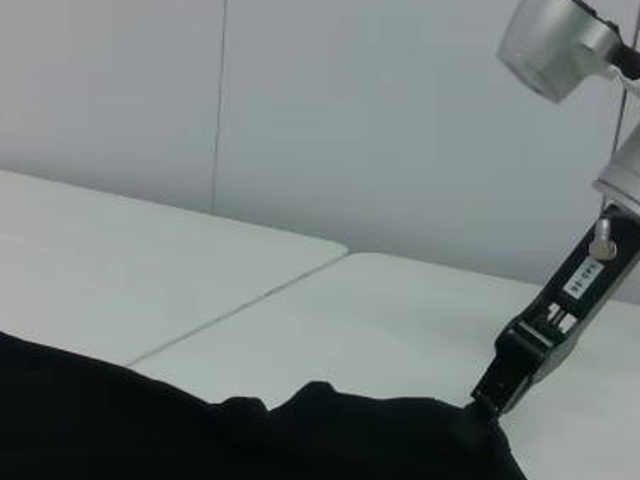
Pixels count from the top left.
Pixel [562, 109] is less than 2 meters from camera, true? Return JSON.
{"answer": true}
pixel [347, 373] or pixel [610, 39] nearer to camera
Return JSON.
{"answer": "pixel [610, 39]"}
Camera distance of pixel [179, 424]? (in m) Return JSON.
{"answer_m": 0.542}
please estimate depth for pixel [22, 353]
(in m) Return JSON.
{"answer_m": 0.616}
